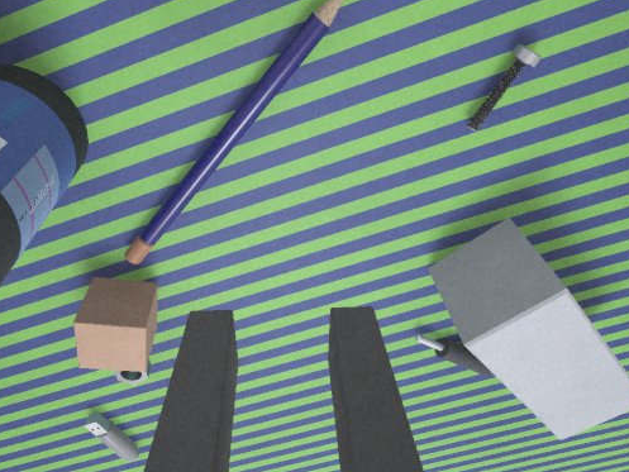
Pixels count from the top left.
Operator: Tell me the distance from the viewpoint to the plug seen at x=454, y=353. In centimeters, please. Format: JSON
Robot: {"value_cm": 25}
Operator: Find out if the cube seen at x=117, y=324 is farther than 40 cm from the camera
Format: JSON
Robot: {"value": false}
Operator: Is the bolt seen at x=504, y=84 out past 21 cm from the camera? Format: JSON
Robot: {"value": false}
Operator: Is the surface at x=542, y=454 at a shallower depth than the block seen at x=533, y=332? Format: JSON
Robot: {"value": false}
